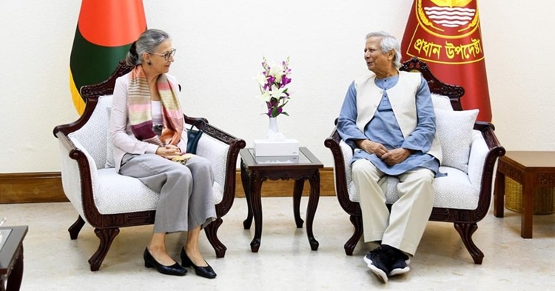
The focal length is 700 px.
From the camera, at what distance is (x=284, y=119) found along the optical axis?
16.7ft

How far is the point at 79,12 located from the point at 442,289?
2.86m

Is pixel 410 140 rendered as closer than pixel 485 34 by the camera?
Yes

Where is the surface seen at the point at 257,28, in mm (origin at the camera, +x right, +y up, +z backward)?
(-143, 824, -4965)

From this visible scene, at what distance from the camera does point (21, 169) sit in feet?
16.2

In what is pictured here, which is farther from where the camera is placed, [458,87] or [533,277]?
[458,87]

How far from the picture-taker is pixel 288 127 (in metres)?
5.11

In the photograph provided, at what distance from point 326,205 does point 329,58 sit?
1.05 m

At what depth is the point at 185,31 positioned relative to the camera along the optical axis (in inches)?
193

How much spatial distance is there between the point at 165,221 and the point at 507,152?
2.35 metres

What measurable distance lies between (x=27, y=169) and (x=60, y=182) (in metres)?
0.24

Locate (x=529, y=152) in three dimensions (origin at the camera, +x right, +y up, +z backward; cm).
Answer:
(167, -4, -468)

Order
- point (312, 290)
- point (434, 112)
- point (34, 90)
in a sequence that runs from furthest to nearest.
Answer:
1. point (34, 90)
2. point (434, 112)
3. point (312, 290)

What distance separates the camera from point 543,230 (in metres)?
4.33

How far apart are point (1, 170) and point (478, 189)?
3219 millimetres

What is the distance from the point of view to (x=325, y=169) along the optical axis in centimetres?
521

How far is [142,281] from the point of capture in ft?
11.1

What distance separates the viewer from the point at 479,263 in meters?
3.70

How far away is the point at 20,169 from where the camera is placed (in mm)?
4934

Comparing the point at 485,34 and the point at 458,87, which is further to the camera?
the point at 485,34

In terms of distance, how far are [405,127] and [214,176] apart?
107cm

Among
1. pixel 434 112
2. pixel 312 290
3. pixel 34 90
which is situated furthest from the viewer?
pixel 34 90

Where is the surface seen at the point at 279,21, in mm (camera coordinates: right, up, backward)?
(13, 878, -4973)
